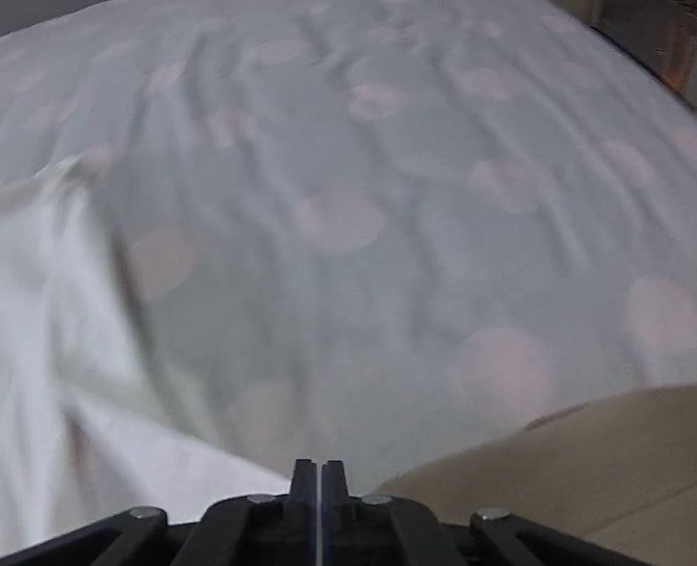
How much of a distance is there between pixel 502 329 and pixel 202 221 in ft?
0.797

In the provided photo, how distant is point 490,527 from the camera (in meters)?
0.083

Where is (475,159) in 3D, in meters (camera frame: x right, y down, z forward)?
(0.113, -0.112, 0.464)

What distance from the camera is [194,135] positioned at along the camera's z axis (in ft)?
1.644

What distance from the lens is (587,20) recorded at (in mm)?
1774

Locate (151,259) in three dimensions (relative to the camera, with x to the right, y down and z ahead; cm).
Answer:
(-15.0, -2.1, 39.2)

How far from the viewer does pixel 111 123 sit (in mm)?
536

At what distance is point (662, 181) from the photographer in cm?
45.3

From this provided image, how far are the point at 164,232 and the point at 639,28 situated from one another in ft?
7.540

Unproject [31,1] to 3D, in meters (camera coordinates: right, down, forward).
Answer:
(-0.992, -0.947, 1.334)

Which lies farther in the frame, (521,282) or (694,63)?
(694,63)

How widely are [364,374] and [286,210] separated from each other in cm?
16.1

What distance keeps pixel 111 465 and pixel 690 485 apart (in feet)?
1.047

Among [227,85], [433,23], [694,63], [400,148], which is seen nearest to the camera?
[400,148]

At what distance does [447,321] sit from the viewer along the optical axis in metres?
0.348

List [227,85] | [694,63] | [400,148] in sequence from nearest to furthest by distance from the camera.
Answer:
1. [400,148]
2. [227,85]
3. [694,63]

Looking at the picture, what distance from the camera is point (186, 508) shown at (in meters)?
0.266

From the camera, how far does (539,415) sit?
0.302m

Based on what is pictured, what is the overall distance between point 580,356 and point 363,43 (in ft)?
1.563

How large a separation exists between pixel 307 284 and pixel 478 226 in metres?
0.142

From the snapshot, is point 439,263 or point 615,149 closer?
point 439,263

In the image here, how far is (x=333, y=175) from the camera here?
1.470 feet
